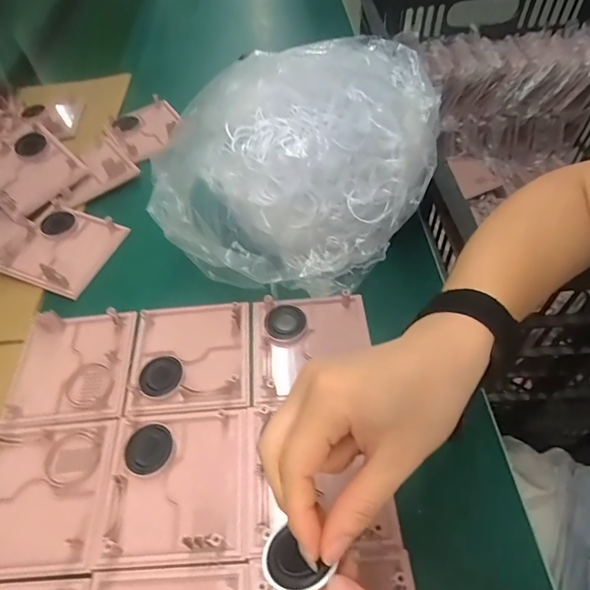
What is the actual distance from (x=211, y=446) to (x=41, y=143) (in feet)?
1.474

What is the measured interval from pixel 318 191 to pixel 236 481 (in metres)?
0.261

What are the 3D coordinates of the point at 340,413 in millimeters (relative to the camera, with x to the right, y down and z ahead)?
(21, 54, 202)

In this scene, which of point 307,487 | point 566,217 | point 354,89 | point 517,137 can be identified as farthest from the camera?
point 517,137

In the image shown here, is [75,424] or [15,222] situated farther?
[15,222]

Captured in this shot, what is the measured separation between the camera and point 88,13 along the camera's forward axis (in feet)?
5.657

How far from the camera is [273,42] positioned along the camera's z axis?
43.87 inches

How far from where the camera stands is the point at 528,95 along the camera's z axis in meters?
0.785

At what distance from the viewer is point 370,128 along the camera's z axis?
1.246 feet

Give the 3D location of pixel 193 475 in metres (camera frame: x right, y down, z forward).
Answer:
(-0.079, 0.140, 0.339)

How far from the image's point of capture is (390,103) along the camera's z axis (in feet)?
1.200

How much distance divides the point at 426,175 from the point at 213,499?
316mm

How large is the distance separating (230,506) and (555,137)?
3.001ft

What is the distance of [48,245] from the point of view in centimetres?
48.2

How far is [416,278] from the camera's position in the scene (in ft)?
1.606

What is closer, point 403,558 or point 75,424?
point 403,558

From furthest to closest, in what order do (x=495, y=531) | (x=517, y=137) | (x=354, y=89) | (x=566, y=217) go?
(x=517, y=137)
(x=354, y=89)
(x=495, y=531)
(x=566, y=217)

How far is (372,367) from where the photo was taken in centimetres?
21.4

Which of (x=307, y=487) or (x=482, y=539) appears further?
(x=482, y=539)

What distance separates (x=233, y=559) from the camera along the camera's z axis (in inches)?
12.01

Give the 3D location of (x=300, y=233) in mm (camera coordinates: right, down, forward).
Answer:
(5, -60, 418)

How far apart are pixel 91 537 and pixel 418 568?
24.2cm

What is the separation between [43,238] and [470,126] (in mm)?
771
